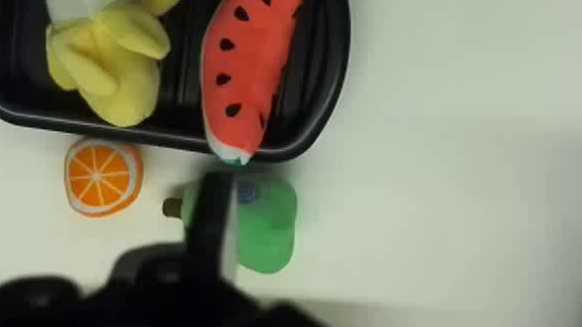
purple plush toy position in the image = not in view
watermelon-slice toy in view = yes
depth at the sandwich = not visible
the point at (387,143) depth value = 20.9 inches
